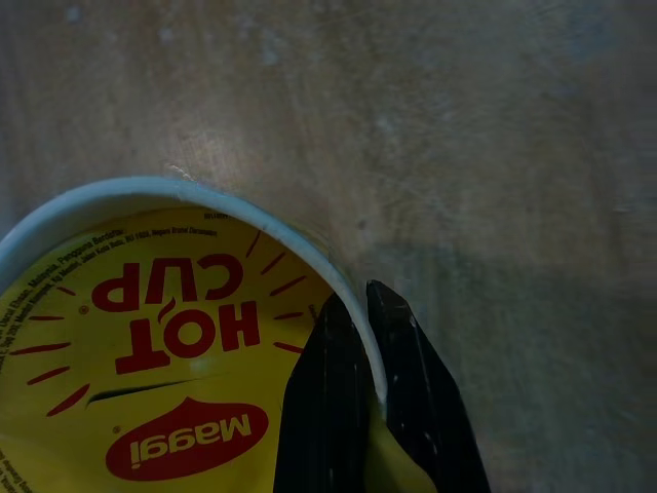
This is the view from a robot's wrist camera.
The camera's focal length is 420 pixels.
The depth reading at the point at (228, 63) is 9.2 in.
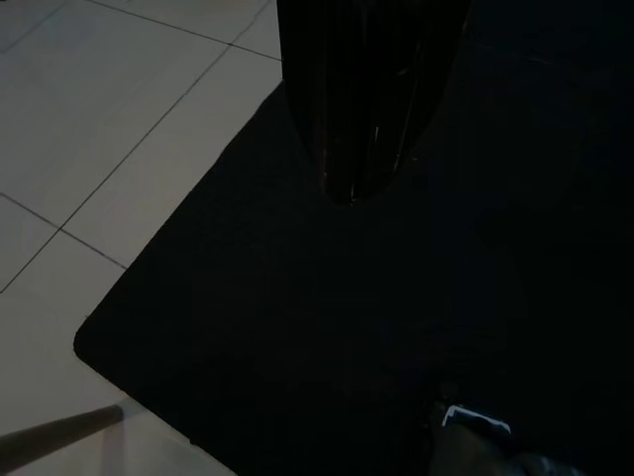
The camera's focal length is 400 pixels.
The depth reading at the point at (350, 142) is 3.2 in.
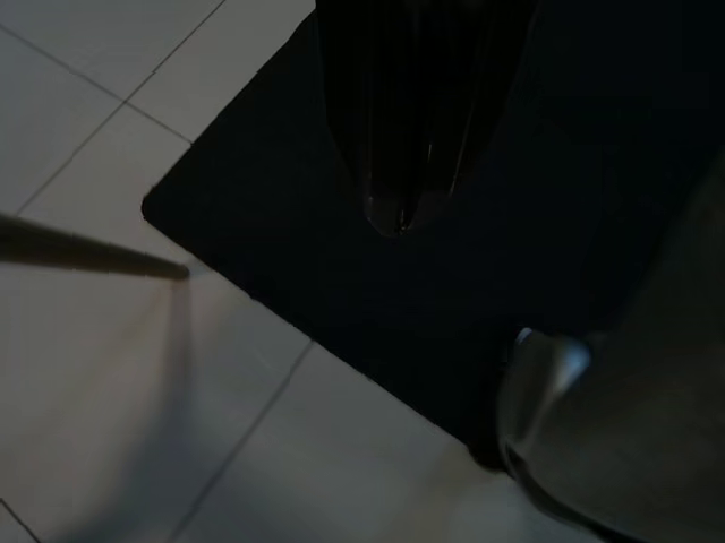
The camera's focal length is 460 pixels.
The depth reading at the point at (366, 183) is 3.2 in.
